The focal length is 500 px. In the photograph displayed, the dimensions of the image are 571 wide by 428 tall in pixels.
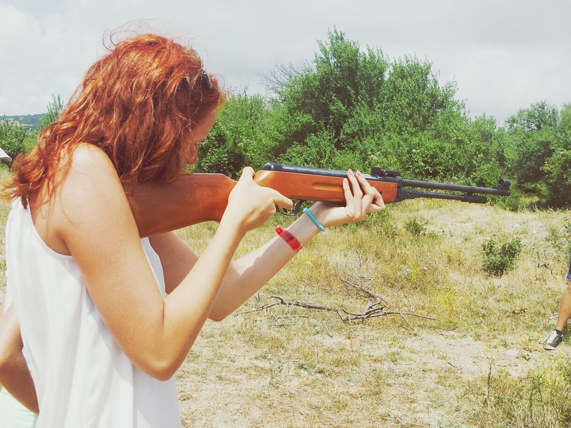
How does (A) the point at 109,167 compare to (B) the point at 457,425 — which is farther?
(B) the point at 457,425

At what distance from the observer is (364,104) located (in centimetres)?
2767

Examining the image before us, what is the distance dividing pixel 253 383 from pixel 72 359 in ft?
13.6

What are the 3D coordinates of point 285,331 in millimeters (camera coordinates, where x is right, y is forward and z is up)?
(-7, 6401, -1498)

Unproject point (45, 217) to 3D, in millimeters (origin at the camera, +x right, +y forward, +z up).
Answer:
(-503, 1033, -8)

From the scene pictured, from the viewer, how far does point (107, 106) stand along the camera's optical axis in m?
1.12

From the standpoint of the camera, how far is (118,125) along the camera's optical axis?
3.62ft

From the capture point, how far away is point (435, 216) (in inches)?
667

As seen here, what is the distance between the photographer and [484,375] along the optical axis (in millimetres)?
5316

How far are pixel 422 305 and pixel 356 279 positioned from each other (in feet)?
3.94

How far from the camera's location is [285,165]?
6.75ft

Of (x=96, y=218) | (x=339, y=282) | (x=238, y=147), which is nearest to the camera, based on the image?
(x=96, y=218)

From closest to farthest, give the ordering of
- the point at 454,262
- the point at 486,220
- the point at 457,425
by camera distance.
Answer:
the point at 457,425 → the point at 454,262 → the point at 486,220

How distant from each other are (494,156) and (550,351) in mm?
22241

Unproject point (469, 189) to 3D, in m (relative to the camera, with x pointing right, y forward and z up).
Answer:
(1.00, 2.78, 0.13)

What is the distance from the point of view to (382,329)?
664 cm

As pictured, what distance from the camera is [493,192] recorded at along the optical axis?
2786 mm

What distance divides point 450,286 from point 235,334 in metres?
3.99

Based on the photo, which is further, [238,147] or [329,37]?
[329,37]

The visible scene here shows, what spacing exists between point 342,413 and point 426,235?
879 centimetres

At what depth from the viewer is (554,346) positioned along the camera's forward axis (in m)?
6.04

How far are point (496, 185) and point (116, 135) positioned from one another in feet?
8.06

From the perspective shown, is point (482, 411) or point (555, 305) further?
point (555, 305)
